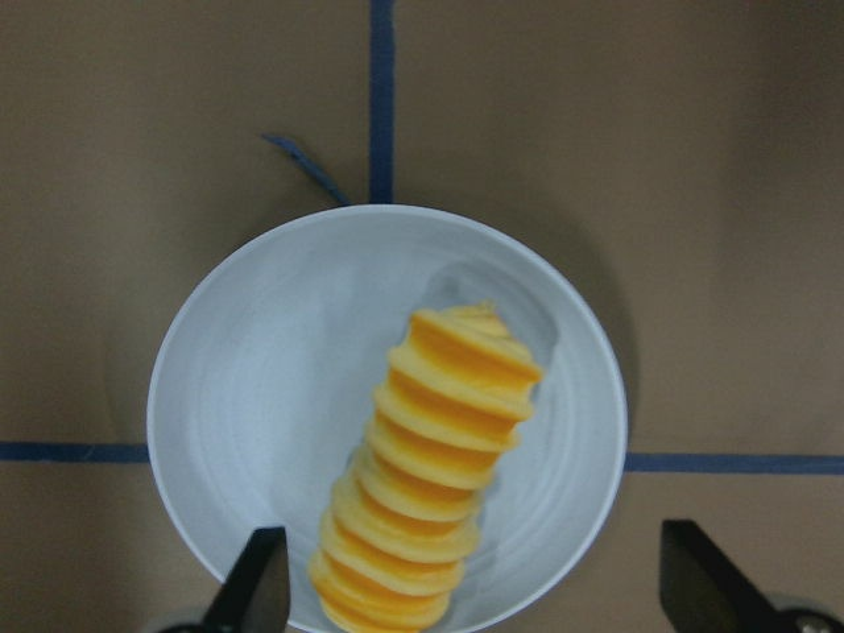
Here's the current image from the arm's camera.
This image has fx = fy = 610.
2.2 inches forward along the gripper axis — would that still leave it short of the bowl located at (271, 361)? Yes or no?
yes
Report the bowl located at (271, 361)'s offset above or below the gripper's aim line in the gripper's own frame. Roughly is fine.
up: 1 inch
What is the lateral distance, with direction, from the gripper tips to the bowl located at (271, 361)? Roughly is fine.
left: 3 inches
